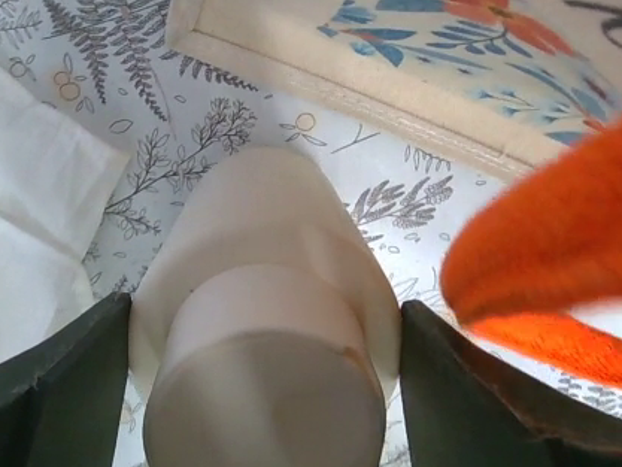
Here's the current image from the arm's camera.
foreground pick, the spot at (269, 15) vs the spot at (372, 376) = spot at (372, 376)
foreground pick, the spot at (431, 334) vs the spot at (85, 84) = spot at (431, 334)
foreground pick, the spot at (424, 442) vs the spot at (82, 229) = spot at (424, 442)
line length the spot at (269, 15) to the spot at (85, 84) (inches) = 3.4
the spot at (82, 229) distance from the spot at (425, 409) (inches) = 7.5
the spot at (425, 409) range from camera (inches) = 4.6
